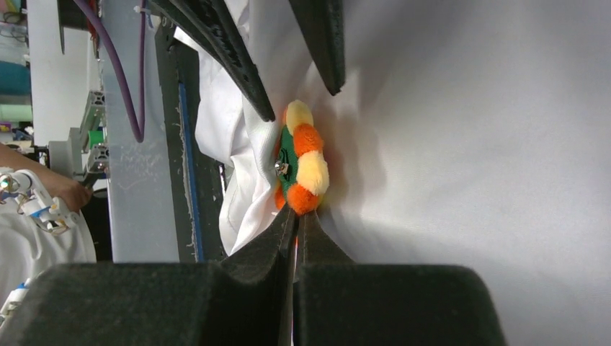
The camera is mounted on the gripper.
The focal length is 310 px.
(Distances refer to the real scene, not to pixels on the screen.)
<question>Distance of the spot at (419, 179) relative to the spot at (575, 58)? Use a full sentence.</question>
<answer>The 3D distance between the spot at (575, 58) and the spot at (419, 179) comes to 2.3 inches.</answer>
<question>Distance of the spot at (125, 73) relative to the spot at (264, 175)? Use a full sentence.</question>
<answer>The 3D distance between the spot at (264, 175) and the spot at (125, 73) comes to 18.3 inches.</answer>
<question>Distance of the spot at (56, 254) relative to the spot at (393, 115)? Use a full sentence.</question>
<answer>The 3D distance between the spot at (393, 115) and the spot at (56, 254) comes to 39.2 inches.</answer>
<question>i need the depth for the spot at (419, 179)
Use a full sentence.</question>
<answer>The distance between the lens and the spot at (419, 179) is 4.8 inches.</answer>
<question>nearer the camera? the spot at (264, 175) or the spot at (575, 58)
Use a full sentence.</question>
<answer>In the depth comparison of the spot at (264, 175) and the spot at (575, 58), the closer one is the spot at (575, 58).</answer>
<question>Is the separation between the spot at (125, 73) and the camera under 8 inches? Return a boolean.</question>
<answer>false</answer>
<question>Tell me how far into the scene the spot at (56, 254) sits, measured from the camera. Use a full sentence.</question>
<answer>The spot at (56, 254) lies at roughly 31.5 inches from the camera.</answer>
